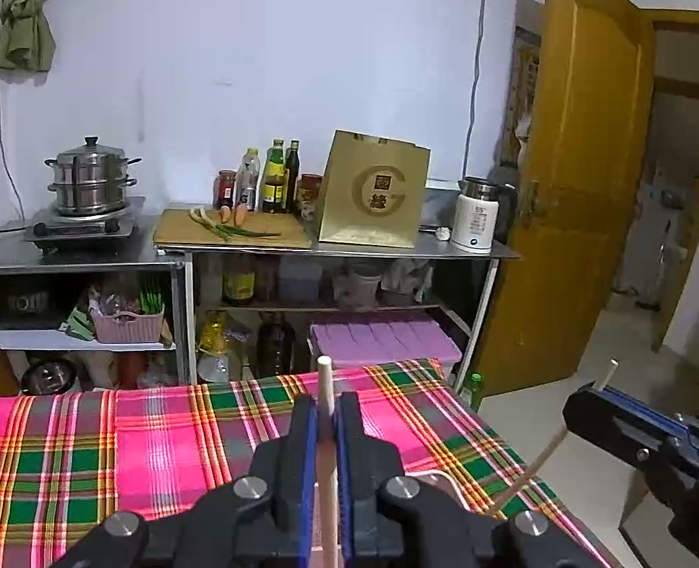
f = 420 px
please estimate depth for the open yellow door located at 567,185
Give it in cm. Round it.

Somewhere near 146 centimeters.

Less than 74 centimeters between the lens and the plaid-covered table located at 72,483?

yes

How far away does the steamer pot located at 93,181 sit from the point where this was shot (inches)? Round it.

Roughly 39 inches.

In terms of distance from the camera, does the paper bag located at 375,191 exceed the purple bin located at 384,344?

no

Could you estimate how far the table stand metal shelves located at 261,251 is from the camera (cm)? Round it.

The depth is 109 centimeters.

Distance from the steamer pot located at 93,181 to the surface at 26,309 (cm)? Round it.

They're about 46 centimeters apart.

